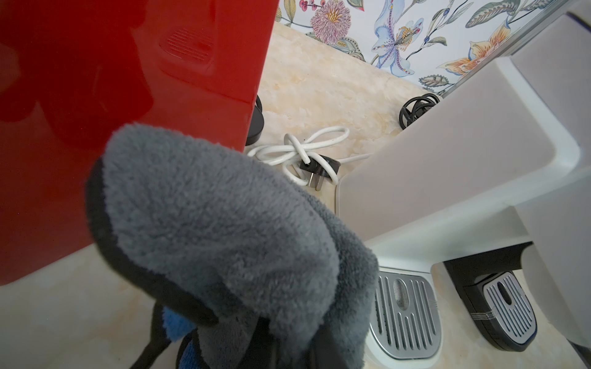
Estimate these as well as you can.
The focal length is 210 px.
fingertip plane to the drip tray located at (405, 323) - 2.4 in
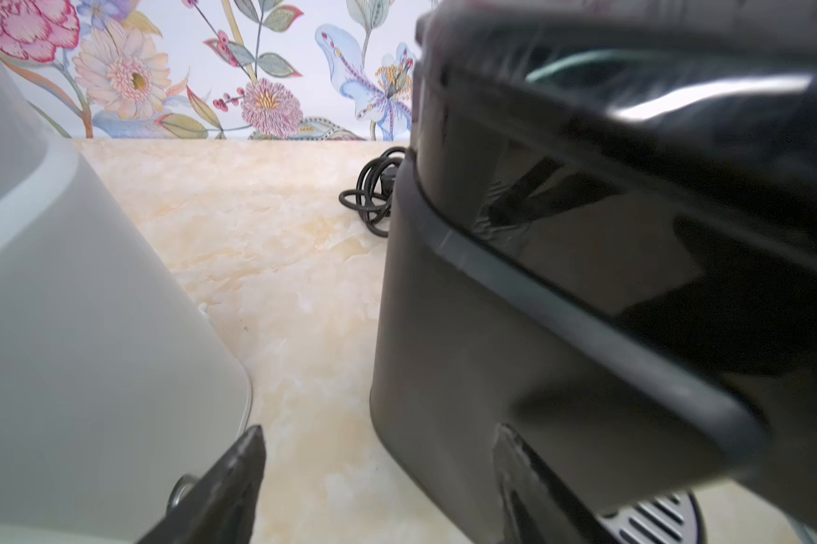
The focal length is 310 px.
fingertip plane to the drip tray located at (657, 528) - 1.7 in
